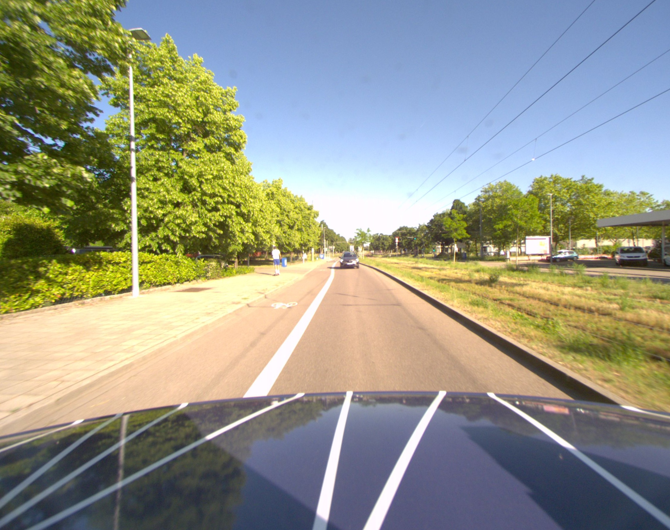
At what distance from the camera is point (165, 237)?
10.7 m

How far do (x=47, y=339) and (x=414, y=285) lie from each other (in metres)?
10.2

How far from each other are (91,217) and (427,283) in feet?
41.7

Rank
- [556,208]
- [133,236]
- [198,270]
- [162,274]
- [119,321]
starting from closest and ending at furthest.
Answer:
1. [119,321]
2. [133,236]
3. [162,274]
4. [198,270]
5. [556,208]

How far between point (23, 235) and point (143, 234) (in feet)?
35.3

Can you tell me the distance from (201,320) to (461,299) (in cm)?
711

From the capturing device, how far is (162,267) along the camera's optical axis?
11119 millimetres

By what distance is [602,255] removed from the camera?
40.5 meters

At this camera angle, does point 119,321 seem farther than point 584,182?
No

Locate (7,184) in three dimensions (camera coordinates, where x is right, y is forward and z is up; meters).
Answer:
(-5.51, 4.93, 1.37)

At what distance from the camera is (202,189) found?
11.3 m

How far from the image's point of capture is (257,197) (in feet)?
59.5

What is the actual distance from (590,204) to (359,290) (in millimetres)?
47342

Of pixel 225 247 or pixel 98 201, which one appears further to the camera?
pixel 225 247

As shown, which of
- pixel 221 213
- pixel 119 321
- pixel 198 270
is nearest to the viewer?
pixel 119 321

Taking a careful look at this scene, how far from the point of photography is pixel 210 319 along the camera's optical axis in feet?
23.0

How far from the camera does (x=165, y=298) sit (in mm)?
9871

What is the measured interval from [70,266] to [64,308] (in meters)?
1.13

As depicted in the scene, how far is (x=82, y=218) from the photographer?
9.81m

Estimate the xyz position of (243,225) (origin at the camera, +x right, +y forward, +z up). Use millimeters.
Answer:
(-4401, 13636, 1932)

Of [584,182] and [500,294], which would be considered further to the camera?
[584,182]

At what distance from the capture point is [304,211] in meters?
38.4

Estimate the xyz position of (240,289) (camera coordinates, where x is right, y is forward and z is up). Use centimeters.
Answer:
(-410, 1235, -103)
